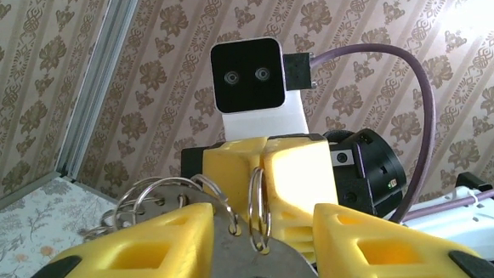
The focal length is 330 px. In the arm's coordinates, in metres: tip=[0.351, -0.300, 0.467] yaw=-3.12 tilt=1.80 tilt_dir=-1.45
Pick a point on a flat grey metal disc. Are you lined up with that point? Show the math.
Flat grey metal disc: at (264, 269)
Where the gripper would land if lowered straight down: (264, 217)
Gap right in the picture ≈ 0.013 m
Gap up in the picture ≈ 0.022 m, ignoring height (the point only appears below the landing spot because of the viewpoint)
Picture right, in the arm's axes = (cos(yaw), sin(yaw)) = (cos(-3.12), sin(-3.12)) = (-1.000, -0.022)
Picture up, in the arm's axes = (-sin(yaw), cos(yaw)) = (0.022, -1.000)
Move = gap right × picture right + gap up × picture up = 0.013 × (-1.000, -0.022) + 0.022 × (0.022, -1.000) = (-0.013, -0.022) m
Target = tip + move = (0.351, -0.300) + (-0.013, -0.022) = (0.338, -0.322) m
Distance to move = √((-0.013)² + (-0.022)²) = 0.026 m
Lined up (within 0.02 m)? 0.026 ≥ 0.02, so no
